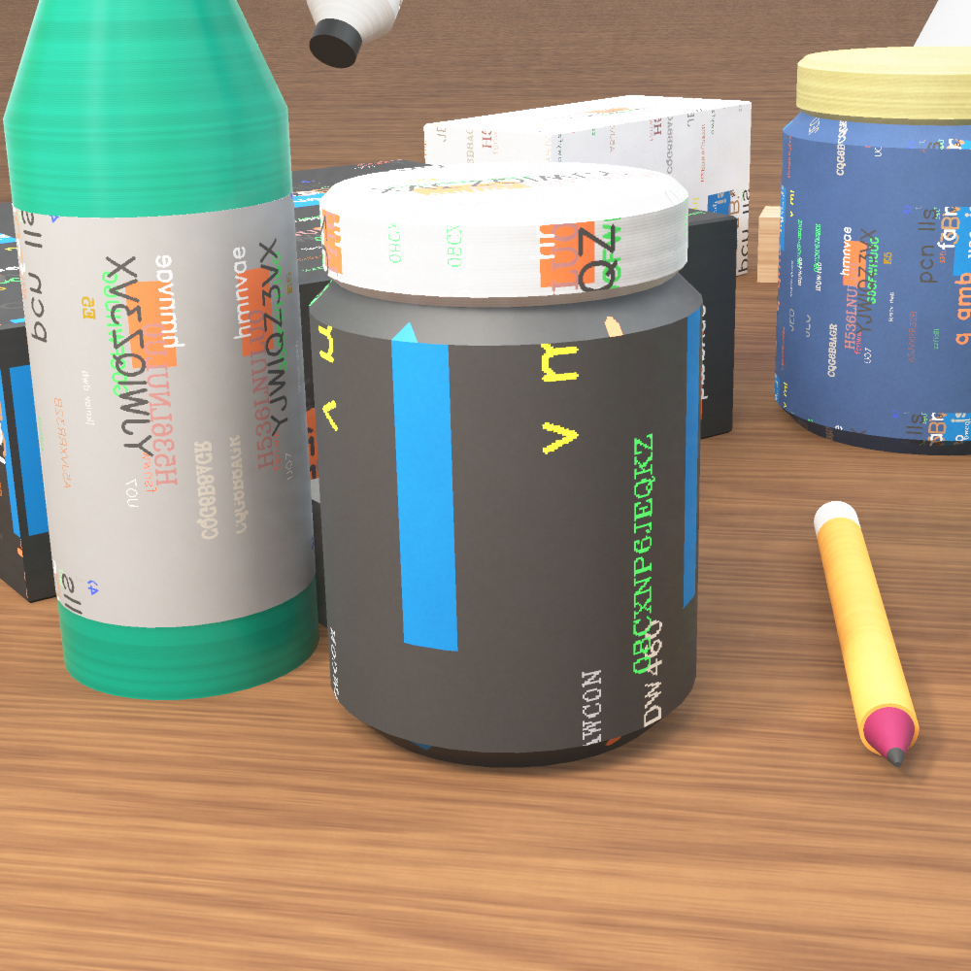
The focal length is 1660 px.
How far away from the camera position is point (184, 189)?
28.6 cm

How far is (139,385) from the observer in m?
0.295

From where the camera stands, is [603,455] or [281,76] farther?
[281,76]

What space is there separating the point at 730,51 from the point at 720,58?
0.112 metres

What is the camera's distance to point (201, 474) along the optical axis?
30.2cm

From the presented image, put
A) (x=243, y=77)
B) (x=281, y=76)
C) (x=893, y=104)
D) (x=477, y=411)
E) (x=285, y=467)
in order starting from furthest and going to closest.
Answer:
(x=281, y=76), (x=893, y=104), (x=285, y=467), (x=243, y=77), (x=477, y=411)

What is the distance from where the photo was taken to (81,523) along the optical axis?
0.308 metres

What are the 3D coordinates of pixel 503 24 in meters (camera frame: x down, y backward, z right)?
(-0.759, -2.727, 0.030)

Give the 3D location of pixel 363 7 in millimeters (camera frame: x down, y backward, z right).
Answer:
(-292, -1010, -74)

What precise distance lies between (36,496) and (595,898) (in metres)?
0.169

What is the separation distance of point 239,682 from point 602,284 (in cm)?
11.1

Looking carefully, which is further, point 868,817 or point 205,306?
point 205,306

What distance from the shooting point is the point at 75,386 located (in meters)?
0.299

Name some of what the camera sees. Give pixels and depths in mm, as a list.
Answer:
- jar (509,456): 262 mm

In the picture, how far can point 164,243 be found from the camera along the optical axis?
288 mm

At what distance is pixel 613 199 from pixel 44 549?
163 millimetres

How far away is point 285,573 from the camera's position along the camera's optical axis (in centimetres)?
32.0

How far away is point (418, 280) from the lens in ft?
0.850
